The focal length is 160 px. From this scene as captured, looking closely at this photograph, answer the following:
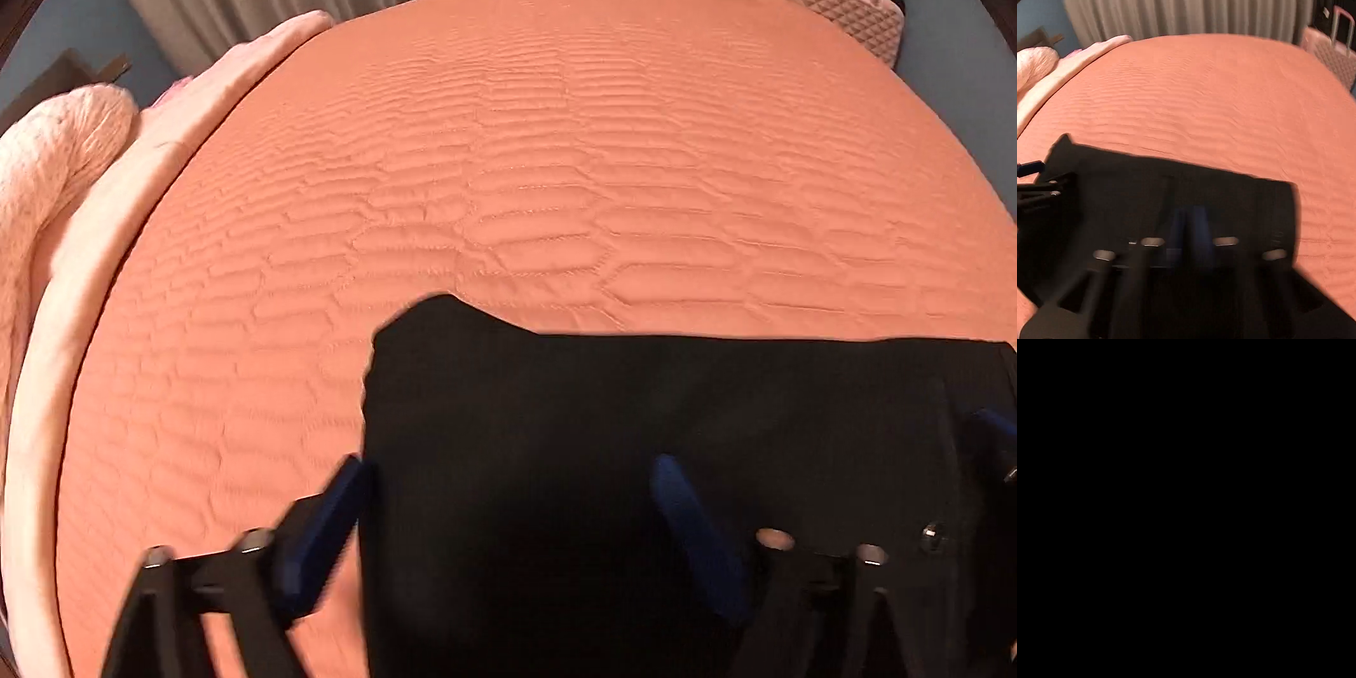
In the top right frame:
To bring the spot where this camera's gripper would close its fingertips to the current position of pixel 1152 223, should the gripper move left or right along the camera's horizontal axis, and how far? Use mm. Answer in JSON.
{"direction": "left", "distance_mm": 38}

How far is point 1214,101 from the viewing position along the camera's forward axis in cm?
25.2

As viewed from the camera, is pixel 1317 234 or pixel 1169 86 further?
pixel 1169 86

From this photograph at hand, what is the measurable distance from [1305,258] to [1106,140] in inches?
12.09

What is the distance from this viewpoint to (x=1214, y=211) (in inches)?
5.91

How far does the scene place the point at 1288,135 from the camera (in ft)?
0.658

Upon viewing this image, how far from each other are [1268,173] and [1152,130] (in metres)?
0.168

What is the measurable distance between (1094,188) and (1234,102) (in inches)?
9.71

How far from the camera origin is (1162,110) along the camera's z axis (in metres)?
0.250

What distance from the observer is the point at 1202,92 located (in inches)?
10.64

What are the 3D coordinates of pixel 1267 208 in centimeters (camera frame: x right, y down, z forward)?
(8.2, 3.9, 14.6)

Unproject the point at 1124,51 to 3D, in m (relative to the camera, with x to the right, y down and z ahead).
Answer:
(-0.302, -0.566, 0.578)

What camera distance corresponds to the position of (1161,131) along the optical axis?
22.4 cm

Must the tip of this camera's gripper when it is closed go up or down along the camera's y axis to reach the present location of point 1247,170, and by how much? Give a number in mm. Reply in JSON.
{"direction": "up", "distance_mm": 37}

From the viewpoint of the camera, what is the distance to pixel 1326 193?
0.146m

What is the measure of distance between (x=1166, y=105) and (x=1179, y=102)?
0.022 m

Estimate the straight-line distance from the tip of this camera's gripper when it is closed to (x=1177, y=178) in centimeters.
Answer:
5.5

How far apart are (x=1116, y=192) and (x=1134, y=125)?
0.117 metres

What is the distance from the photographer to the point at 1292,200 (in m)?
0.147

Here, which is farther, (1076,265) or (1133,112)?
(1133,112)

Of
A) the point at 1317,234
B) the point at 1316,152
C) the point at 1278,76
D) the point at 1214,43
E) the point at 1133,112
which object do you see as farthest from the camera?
the point at 1214,43

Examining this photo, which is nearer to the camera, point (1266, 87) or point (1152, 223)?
point (1152, 223)

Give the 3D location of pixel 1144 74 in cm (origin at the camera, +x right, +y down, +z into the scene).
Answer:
(-10.9, -24.3, 35.2)

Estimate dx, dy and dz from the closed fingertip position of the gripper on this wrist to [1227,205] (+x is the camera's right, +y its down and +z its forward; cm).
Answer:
(3.4, -0.2, 2.3)

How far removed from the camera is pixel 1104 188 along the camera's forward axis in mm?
174

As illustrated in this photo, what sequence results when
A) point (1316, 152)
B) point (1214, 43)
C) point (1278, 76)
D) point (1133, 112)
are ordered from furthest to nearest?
point (1214, 43) → point (1278, 76) → point (1133, 112) → point (1316, 152)

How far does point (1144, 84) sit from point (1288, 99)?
1.002 ft
